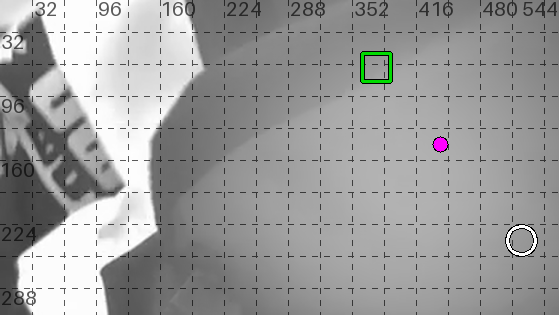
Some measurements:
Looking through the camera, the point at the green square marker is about 10 cm away.
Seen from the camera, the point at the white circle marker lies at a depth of 9 cm.
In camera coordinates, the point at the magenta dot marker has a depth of 9 cm.
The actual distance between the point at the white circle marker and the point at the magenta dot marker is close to 2 cm.
